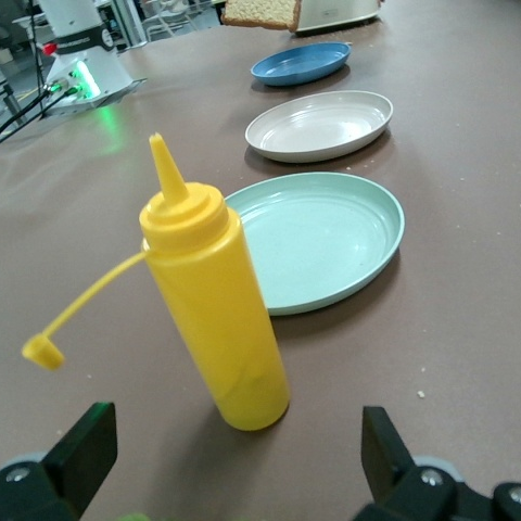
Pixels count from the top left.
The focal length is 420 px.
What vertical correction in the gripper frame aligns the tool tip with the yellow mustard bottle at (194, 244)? 65 mm up
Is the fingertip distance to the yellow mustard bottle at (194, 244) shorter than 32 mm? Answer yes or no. no
